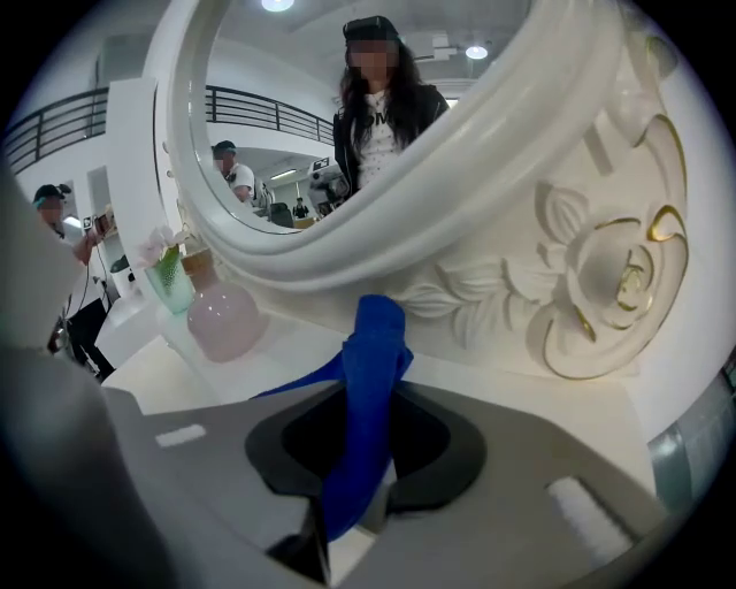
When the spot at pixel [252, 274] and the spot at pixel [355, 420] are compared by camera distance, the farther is the spot at pixel [252, 274].
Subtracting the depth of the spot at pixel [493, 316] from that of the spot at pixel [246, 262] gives 6.2 cm.
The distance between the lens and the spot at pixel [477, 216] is 6.9 cm.
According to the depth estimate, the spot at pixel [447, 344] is 12.4 cm from the camera.
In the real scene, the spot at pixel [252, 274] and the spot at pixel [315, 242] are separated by 10.1 cm, point to point.
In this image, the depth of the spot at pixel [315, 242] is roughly 12.0 cm.
